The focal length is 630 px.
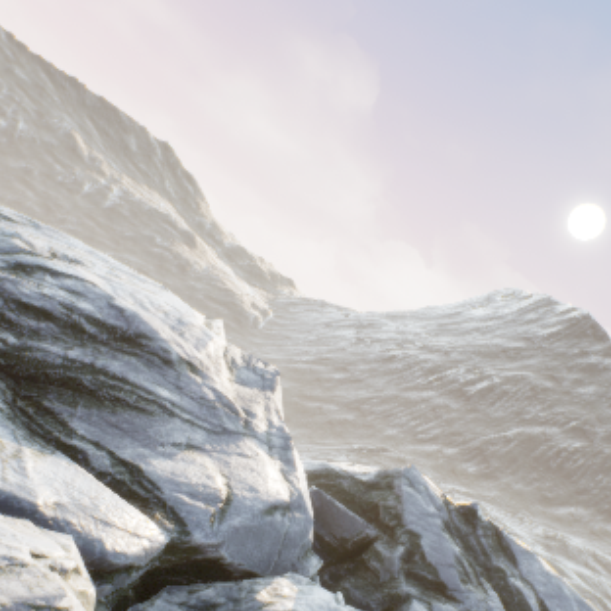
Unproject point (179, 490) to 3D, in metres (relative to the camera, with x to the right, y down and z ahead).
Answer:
(-2.90, 4.37, 14.11)

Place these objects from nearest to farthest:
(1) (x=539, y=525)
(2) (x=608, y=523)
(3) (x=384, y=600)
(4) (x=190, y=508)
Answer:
(4) (x=190, y=508), (3) (x=384, y=600), (1) (x=539, y=525), (2) (x=608, y=523)

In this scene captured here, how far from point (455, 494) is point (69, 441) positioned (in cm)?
6318

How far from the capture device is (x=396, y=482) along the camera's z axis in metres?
21.9

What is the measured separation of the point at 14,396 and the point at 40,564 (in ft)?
22.6

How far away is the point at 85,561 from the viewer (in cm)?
1080

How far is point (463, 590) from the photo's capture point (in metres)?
18.3

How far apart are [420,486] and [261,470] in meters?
7.55

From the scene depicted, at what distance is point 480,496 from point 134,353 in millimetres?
65974

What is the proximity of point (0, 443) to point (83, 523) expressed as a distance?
2501mm

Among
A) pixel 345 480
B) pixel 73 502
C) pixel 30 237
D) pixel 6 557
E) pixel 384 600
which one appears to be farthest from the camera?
pixel 345 480

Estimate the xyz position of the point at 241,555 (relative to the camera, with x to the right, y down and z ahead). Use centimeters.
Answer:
(-152, 604, 1425)

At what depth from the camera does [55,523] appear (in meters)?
10.7

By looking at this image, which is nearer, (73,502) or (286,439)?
(73,502)

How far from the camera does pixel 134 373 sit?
16.8 metres

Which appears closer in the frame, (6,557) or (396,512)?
(6,557)

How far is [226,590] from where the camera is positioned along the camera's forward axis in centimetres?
1393

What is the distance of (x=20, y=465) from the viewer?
39.0ft

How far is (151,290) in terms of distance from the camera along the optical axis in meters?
21.5

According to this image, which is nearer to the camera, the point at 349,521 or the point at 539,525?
the point at 349,521

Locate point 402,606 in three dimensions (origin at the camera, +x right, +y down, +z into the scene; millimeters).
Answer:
(2889, 9040, 17301)

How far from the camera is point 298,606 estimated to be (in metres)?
14.1

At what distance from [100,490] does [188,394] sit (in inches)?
210
